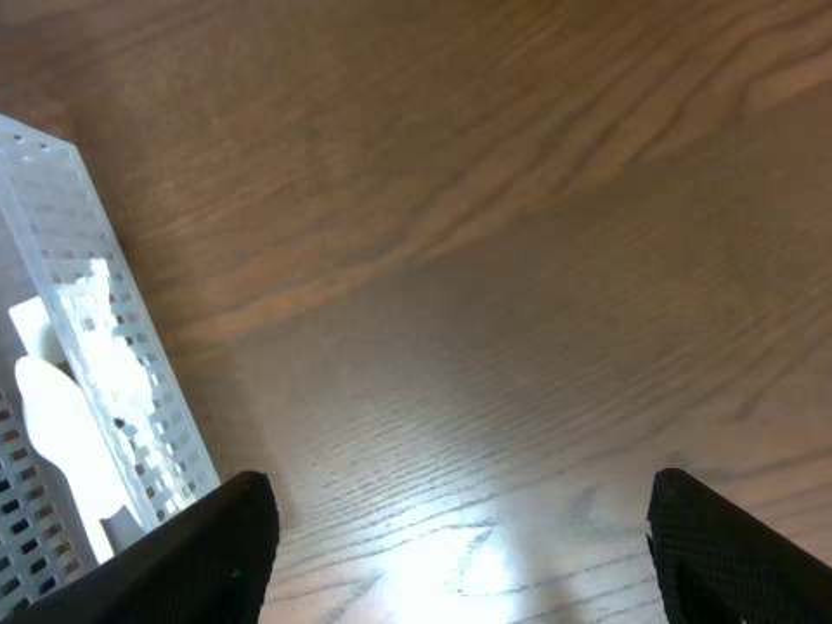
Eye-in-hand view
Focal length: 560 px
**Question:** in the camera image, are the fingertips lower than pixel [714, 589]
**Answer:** No.

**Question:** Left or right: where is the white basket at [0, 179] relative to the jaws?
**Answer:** Left.

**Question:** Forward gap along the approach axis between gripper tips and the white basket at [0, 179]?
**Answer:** 204mm.

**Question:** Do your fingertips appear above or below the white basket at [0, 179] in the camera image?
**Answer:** Below.

